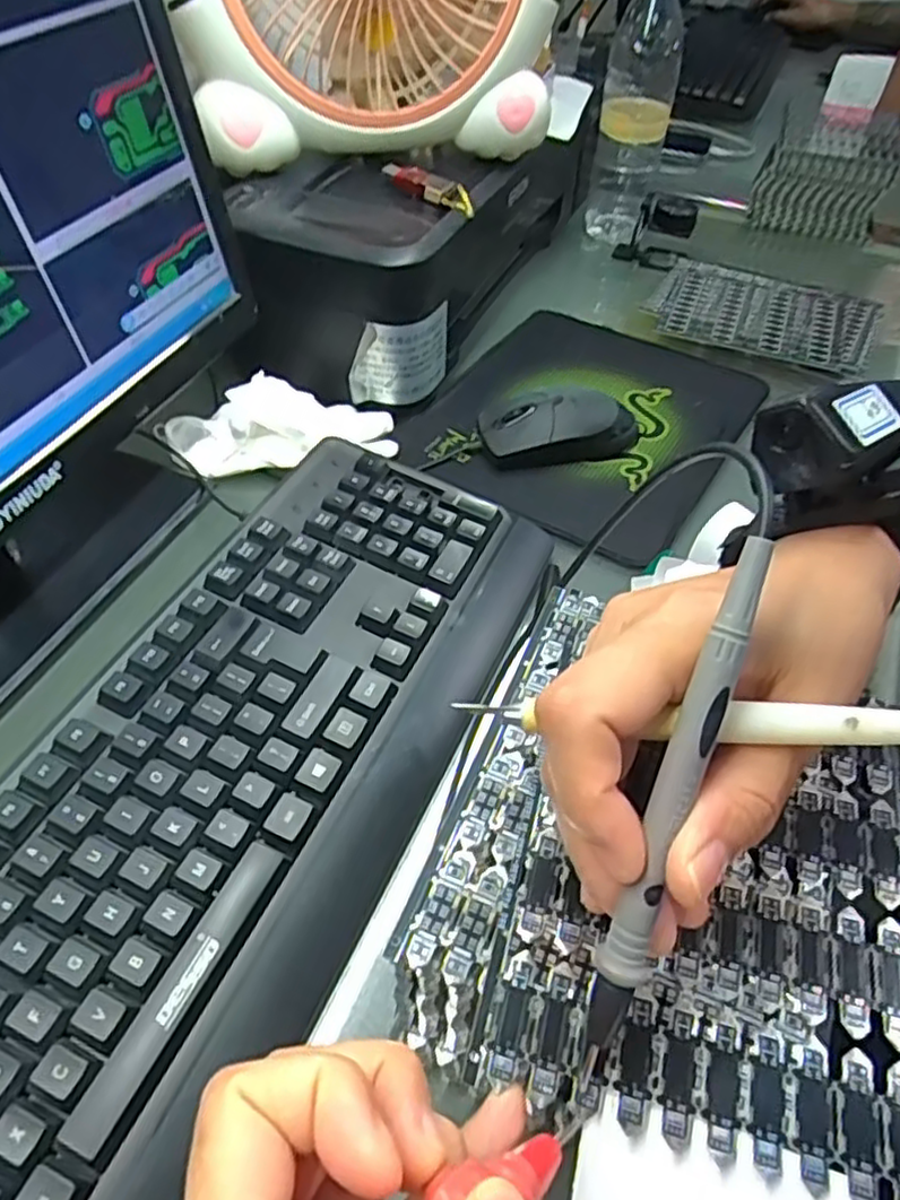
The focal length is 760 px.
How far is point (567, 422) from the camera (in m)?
0.511
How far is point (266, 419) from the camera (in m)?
0.501
